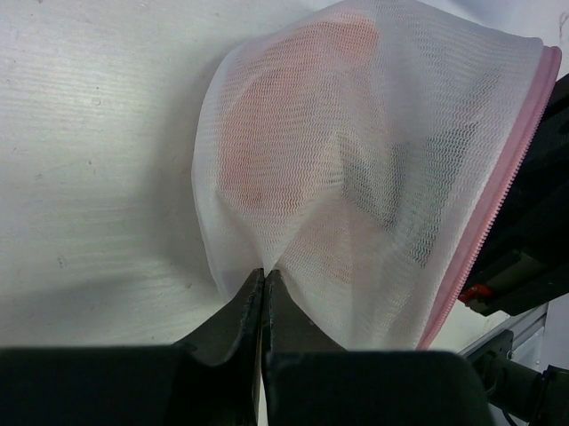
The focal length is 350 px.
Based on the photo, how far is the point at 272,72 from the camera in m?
0.150

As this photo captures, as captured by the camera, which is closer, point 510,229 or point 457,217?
point 457,217

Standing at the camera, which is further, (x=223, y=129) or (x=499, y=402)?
(x=499, y=402)

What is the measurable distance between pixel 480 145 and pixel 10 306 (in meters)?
0.182

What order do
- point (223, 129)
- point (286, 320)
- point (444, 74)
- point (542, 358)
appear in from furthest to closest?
point (542, 358) → point (223, 129) → point (444, 74) → point (286, 320)

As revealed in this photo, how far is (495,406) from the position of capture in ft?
1.419

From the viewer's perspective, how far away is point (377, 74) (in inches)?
5.35

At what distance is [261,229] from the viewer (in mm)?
145

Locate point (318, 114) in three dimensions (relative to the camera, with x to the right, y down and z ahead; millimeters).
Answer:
(11, -41, 140)

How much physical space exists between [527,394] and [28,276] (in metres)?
0.511

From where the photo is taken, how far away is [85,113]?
0.143 m

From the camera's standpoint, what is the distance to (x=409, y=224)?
0.120 metres

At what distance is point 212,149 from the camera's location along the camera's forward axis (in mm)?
150

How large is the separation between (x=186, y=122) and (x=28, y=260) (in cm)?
9.0

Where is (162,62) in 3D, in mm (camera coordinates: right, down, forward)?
(-59, -71, 159)

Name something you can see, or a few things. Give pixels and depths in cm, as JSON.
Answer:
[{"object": "bra", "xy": [259, 133], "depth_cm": 15.3}]

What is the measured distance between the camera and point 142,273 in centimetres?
16.8

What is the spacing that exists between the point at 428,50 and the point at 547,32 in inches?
18.93
